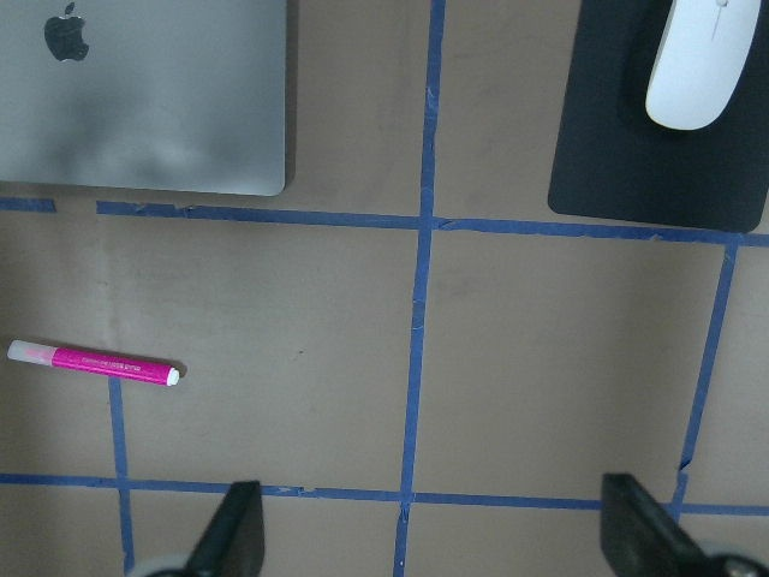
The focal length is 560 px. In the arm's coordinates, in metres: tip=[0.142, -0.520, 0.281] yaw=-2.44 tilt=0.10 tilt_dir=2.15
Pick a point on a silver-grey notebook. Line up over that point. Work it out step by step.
Silver-grey notebook: pixel (126, 93)
Where the gripper would land: (407, 293)
Offset right in the image: about -0.198 m
Offset up in the image: about 0.152 m
Image right, in the arm's axes = (cos(yaw), sin(yaw)) = (cos(-2.44), sin(-2.44)) = (-0.764, -0.645)
Image up, in the arm's axes = (-sin(yaw), cos(yaw)) = (0.645, -0.764)
Move = offset right * image right + offset up * image up = -0.198 * (-0.764, -0.645) + 0.152 * (0.645, -0.764) = (0.249, 0.012) m
Goal = tip + move = (0.142, -0.520) + (0.249, 0.012) = (0.391, -0.508) m
Length of the move = sqrt(0.249^2 + 0.012^2) = 0.249 m
Already lined up (within 0.02 m)? 0.249 >= 0.02, so no
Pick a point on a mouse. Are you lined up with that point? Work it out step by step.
Mouse: pixel (709, 35)
Where the gripper would land: (407, 293)
Offset right in the image: about 0.207 m
Offset up in the image: about 0.183 m
Image right, in the arm's axes = (cos(yaw), sin(yaw)) = (cos(-2.44), sin(-2.44)) = (-0.764, -0.645)
Image up, in the arm's axes = (-sin(yaw), cos(yaw)) = (0.645, -0.764)
Move = offset right * image right + offset up * image up = 0.207 * (-0.764, -0.645) + 0.183 * (0.645, -0.764) = (-0.040, -0.273) m
Goal = tip + move = (0.142, -0.520) + (-0.040, -0.273) = (0.102, -0.793) m
Length of the move = sqrt((-0.040)^2 + (-0.273)^2) = 0.276 m
Lined up (within 0.02 m)? 0.276 >= 0.02, so no
